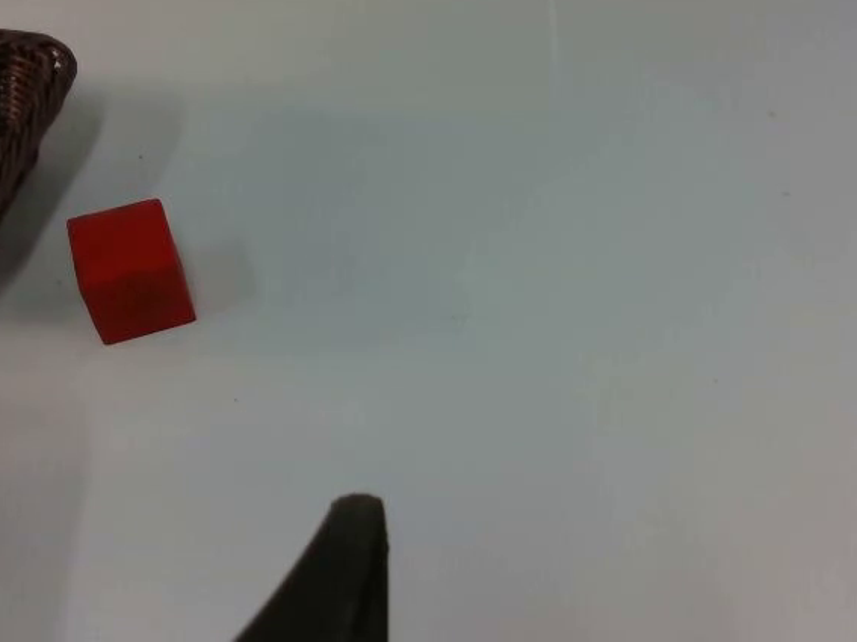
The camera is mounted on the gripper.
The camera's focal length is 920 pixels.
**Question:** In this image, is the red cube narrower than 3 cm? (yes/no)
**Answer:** No.

